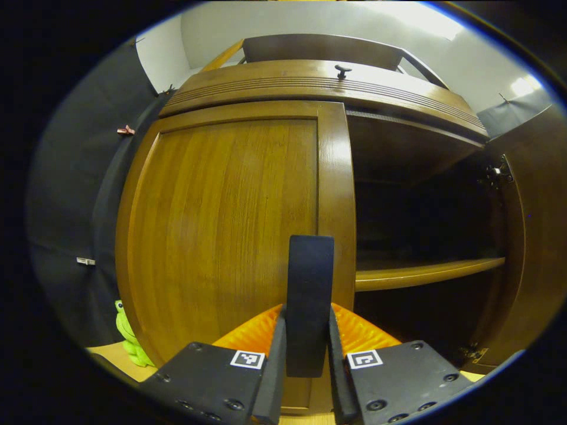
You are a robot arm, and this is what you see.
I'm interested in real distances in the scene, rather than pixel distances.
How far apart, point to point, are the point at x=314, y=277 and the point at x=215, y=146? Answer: 17.2 cm
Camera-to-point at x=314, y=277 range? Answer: 11.1 cm
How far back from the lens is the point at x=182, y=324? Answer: 14.7 cm
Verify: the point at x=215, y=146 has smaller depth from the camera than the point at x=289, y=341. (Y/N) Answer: N
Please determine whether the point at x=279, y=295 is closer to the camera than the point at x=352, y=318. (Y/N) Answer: N
